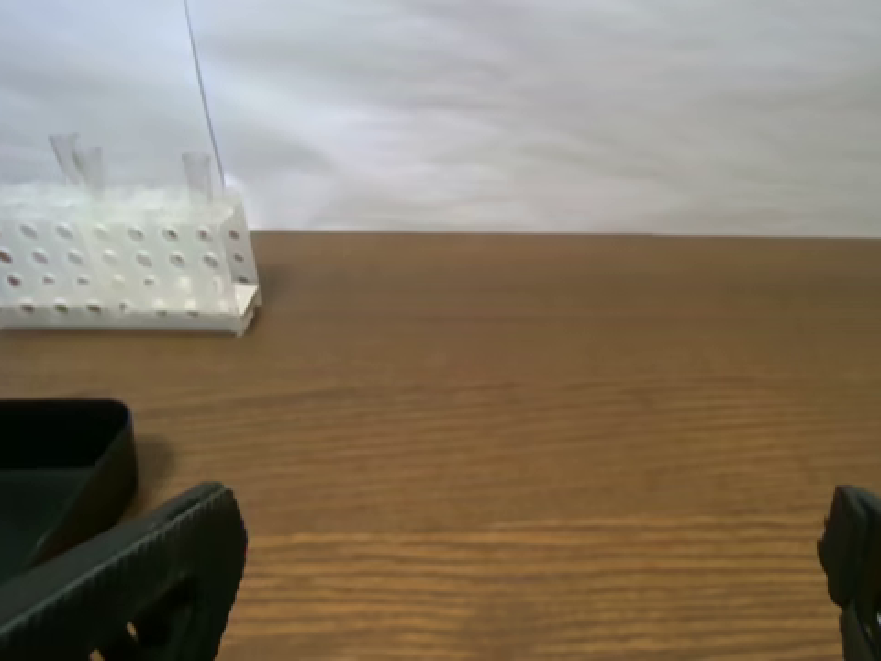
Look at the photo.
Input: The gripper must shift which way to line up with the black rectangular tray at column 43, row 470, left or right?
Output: Left.
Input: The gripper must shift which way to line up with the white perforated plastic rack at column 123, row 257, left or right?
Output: Left.
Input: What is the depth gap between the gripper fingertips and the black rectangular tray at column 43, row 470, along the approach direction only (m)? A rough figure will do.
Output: Approx. 0.17m.
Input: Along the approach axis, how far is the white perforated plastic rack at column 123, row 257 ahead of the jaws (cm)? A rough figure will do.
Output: Approx. 31cm.
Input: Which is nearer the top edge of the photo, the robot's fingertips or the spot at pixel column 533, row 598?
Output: The robot's fingertips.
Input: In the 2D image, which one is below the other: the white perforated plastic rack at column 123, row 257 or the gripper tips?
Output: The gripper tips.
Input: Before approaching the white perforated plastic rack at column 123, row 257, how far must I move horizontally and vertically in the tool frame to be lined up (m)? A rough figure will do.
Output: Left 0.29m, then down 0.07m.
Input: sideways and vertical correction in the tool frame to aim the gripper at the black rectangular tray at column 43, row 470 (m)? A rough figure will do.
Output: Left 0.27m, then down 0.14m.
